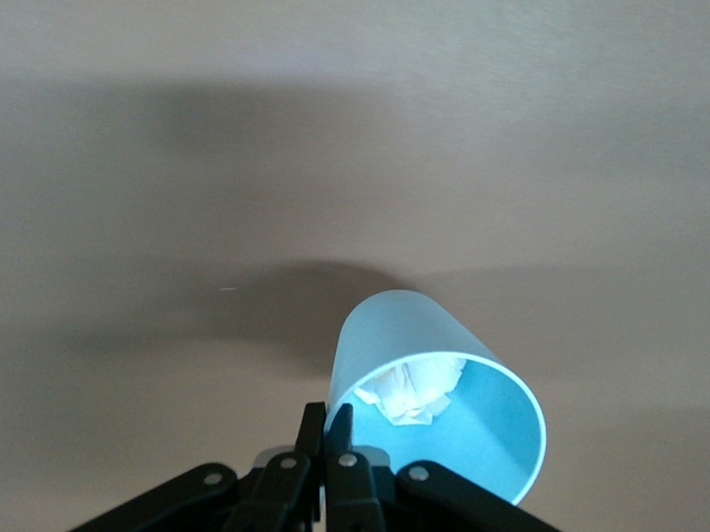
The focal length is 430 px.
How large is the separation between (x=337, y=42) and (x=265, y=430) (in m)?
0.225

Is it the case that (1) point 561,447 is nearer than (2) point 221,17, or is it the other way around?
(2) point 221,17

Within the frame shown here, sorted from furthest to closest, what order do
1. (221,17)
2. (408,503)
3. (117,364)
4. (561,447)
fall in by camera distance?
(561,447) → (117,364) → (221,17) → (408,503)

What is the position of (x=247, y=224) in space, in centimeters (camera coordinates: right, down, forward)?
(-5.6, -2.2, 21.7)

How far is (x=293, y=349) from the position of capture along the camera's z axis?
24.8 cm

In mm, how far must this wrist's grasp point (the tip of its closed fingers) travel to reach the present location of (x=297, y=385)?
98

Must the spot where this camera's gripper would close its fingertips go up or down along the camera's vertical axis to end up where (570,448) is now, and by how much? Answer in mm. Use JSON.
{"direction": "down", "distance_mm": 61}

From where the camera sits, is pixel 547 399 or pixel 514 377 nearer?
pixel 514 377

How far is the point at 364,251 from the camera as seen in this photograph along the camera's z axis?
0.225 meters

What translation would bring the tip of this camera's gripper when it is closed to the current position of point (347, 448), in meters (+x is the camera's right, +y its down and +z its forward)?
(0.008, -0.006, -0.036)

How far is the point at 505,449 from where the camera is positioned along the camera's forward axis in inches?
6.65

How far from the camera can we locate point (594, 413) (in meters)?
0.273

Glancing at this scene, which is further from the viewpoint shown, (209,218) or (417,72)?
(209,218)

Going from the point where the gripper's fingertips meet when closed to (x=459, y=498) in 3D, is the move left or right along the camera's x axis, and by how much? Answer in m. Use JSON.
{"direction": "right", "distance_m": 0.034}

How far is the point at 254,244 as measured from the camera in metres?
0.222

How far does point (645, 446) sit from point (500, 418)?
18.0cm

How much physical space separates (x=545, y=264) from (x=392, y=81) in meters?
0.124

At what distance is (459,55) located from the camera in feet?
0.619

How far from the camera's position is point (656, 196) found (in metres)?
0.216

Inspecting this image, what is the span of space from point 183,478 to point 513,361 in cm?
20.0

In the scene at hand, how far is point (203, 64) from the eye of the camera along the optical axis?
0.188 m

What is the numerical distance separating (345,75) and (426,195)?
0.068 meters

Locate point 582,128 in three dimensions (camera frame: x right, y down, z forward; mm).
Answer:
(107, -66, 202)

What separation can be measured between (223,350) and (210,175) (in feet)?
0.331

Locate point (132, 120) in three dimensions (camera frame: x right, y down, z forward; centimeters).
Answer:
(-10.4, -6.8, 19.6)

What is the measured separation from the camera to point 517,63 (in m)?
0.190

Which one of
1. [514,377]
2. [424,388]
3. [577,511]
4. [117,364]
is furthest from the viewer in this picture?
[577,511]
